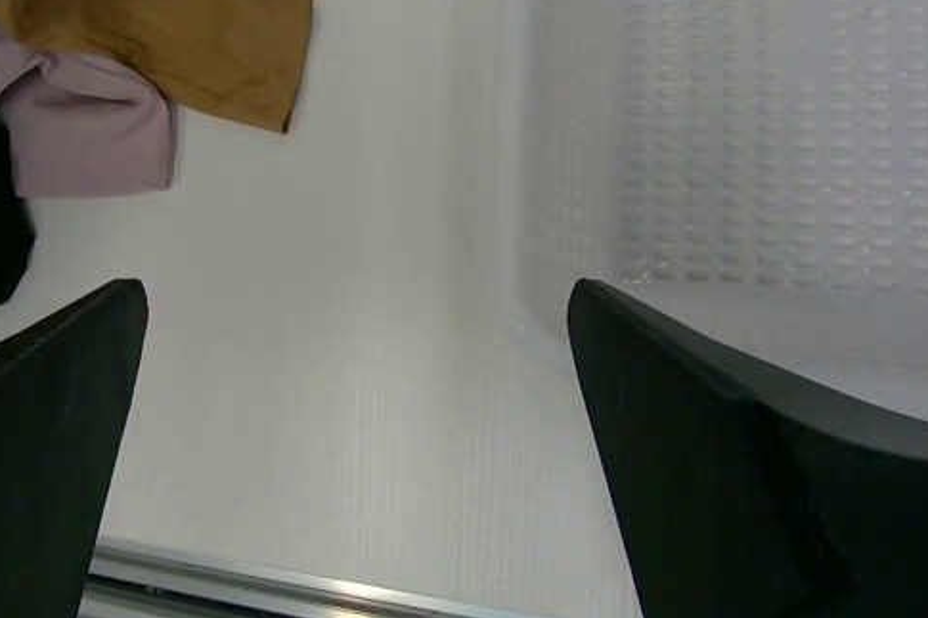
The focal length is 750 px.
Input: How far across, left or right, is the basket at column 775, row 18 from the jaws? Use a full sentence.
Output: The sideways correction needed to align the end effector with the basket at column 775, row 18 is 21.4 cm right.
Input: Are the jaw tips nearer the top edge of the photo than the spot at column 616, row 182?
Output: No.
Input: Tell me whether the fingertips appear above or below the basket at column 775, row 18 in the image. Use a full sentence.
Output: The fingertips appear below the basket at column 775, row 18 in the image.
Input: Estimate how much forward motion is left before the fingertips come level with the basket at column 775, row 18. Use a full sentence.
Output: The forward offset of the basket at column 775, row 18 from the gripper's fingertips along the tool axis is 23.5 cm.
